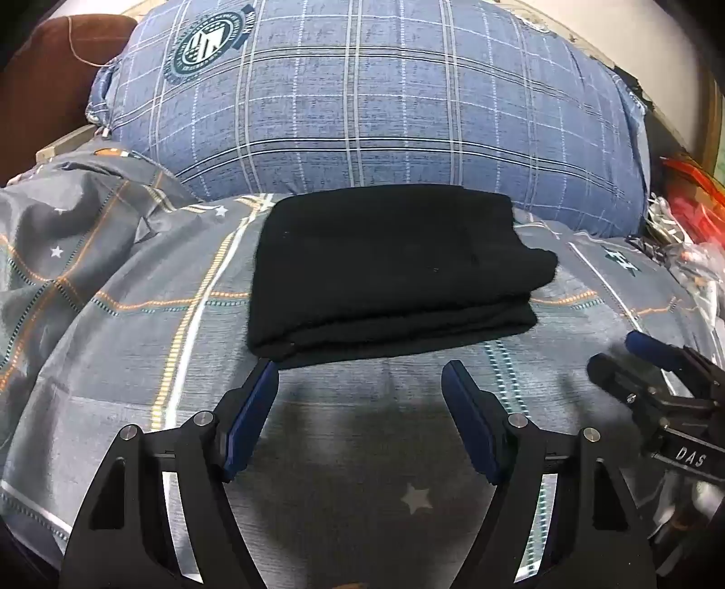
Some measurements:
From where the picture was taken, the spot at (510, 115) is about 0.34 m away.
The distance between the lens and the spot at (544, 109) is 0.34 m.
Between the spot at (436, 112) and the spot at (511, 325), the one that comes first in depth is the spot at (511, 325).
Going straight from the spot at (511, 325) to the spot at (544, 109) covers 0.45 m.
The image puts the spot at (519, 475) at a depth of 0.05 m.
The actual distance between the spot at (510, 115) and the spot at (122, 257) is close to 0.59 m.
Along the camera's viewing axis, the spot at (154, 290) is 0.21 m out.
